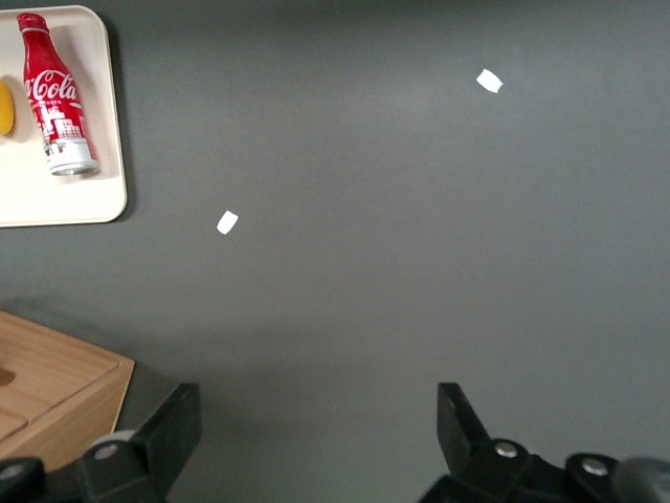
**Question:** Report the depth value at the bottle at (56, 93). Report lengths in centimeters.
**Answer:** ~48.5 centimeters

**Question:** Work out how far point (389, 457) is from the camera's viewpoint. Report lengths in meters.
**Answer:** ~0.566 meters

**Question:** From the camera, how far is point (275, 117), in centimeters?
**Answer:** ~51.7 centimeters

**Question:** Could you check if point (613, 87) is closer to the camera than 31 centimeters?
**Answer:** no

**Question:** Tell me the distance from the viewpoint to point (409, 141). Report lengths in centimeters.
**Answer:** ~51.4 centimeters

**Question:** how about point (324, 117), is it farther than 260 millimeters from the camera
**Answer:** yes

